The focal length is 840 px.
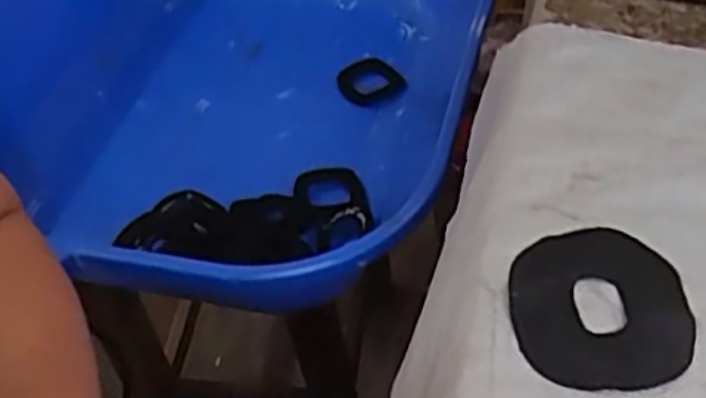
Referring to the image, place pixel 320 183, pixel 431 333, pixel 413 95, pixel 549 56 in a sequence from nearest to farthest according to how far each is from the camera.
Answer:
pixel 431 333, pixel 549 56, pixel 320 183, pixel 413 95

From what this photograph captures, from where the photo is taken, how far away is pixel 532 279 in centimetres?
37.2

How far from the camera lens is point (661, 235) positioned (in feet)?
1.278

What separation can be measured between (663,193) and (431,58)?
1.597 feet

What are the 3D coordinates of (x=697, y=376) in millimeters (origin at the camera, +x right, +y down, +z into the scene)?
(144, 74, 345)

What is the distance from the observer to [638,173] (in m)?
0.418

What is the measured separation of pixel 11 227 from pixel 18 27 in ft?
2.019

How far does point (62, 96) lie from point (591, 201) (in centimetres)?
65.6

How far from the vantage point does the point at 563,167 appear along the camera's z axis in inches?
16.59

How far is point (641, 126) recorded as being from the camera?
444 millimetres

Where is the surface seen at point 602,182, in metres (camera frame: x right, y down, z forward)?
(0.125, -0.008, 0.415)

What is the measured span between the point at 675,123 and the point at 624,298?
12.7 centimetres

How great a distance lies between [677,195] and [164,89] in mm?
616

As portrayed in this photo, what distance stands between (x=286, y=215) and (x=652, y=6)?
36.2 cm

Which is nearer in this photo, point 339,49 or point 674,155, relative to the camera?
point 674,155

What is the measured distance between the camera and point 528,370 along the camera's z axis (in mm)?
348

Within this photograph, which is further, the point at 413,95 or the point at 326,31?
the point at 326,31

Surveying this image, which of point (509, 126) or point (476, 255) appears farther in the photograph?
point (509, 126)

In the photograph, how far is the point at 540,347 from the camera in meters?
0.353

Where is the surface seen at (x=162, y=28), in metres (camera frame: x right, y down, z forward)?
(-0.218, -0.195, 0.965)

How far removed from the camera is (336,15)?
947mm

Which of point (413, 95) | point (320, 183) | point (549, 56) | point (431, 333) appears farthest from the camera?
point (413, 95)

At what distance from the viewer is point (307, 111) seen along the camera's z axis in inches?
33.36
